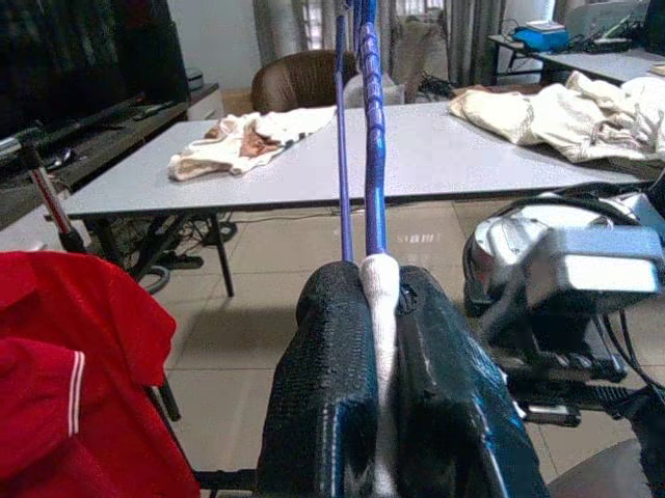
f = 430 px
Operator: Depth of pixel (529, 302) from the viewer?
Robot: 0.181 m
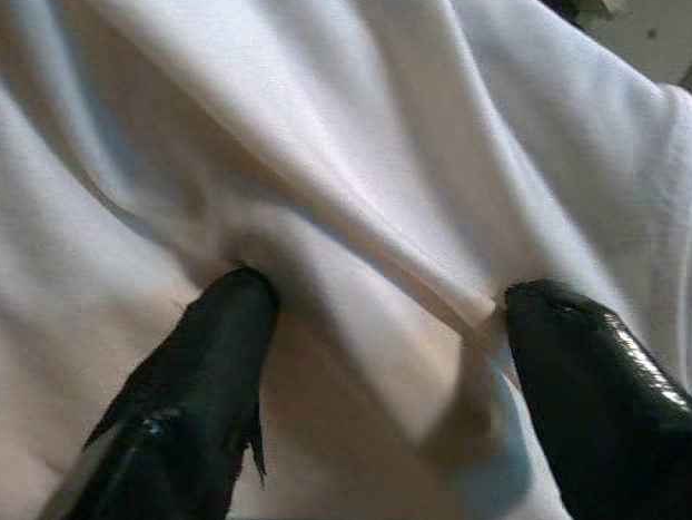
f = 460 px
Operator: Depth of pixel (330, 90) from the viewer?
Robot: 0.094 m
